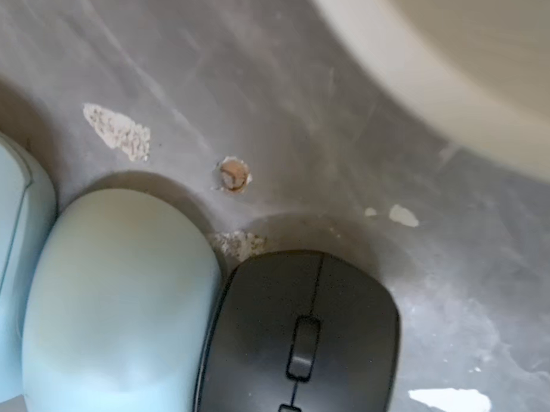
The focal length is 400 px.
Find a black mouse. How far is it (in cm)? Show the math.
Position in the image: (299, 369)
Edges: (203, 365), (386, 409)
Size in the image = sqrt((386 - 203)**2 + (409 - 365)**2) = 188 px
Real size ~ 5.3 cm
Distance = focal length * real size / size in the image = 400 * 5.3 / 188 = 11.3 cm
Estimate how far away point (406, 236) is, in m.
0.12
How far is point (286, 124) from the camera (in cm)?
11.2
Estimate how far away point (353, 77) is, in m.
0.11
